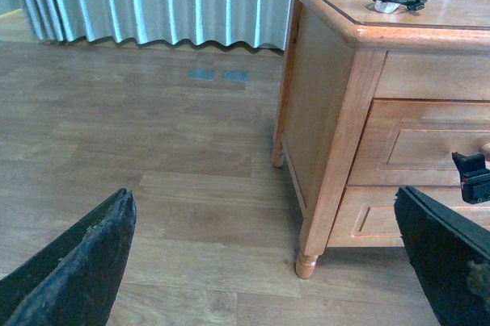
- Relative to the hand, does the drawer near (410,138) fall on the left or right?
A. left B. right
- B.
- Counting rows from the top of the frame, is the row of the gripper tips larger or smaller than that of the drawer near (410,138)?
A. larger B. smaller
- A.
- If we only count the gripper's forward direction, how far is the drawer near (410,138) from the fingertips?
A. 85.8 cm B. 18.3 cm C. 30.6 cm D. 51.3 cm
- C.
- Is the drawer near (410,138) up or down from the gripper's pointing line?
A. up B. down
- B.
